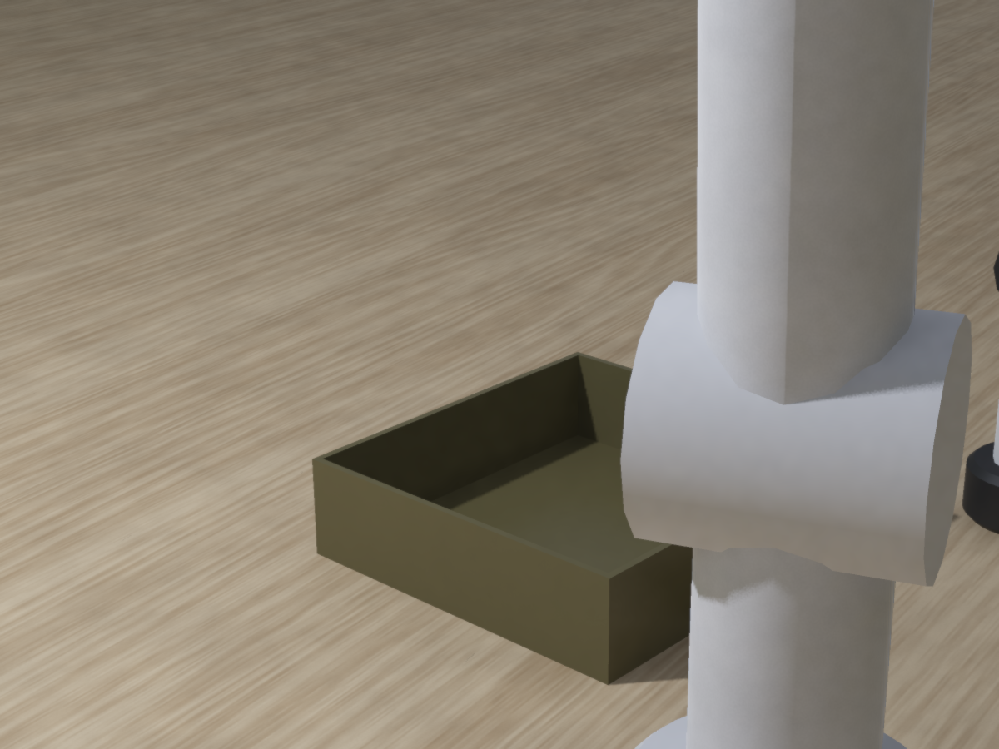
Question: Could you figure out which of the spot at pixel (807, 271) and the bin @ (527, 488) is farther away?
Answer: The bin @ (527, 488).

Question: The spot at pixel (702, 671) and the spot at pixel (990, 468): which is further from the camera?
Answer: The spot at pixel (990, 468).

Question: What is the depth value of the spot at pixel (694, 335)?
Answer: 25.4 inches.

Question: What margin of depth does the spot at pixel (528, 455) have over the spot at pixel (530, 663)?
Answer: 9.0 inches.

